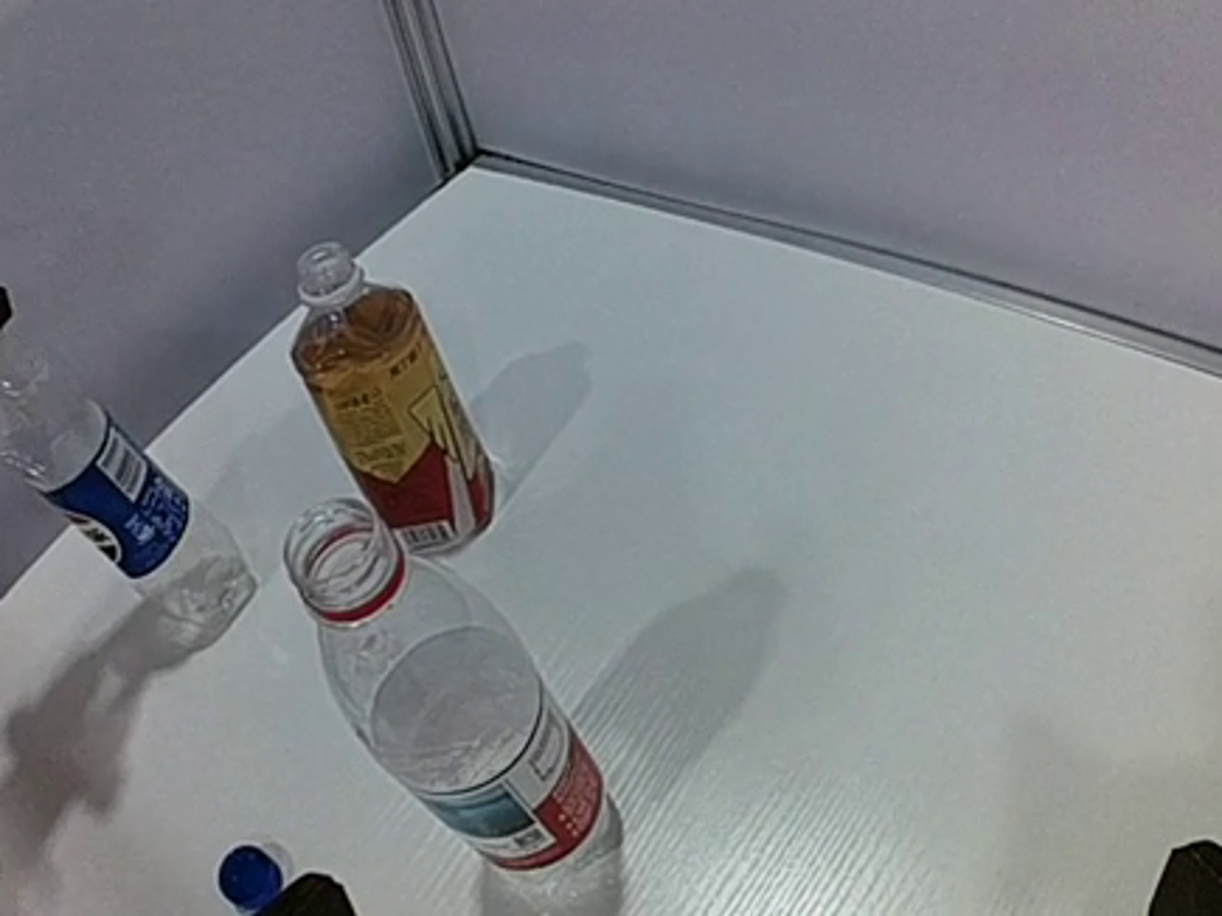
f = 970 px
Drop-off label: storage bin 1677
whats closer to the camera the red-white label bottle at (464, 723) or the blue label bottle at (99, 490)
the red-white label bottle

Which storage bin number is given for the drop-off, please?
Bin 1677

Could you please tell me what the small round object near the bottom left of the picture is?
It looks like a blue bottle cap.

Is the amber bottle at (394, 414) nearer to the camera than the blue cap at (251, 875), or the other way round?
It looks like the blue cap is nearer.

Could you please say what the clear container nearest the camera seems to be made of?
Clear plastic

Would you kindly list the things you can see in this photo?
There are three bottles and a blue cap on a white table, with grey panels behind and dark gripper tips at the edges.

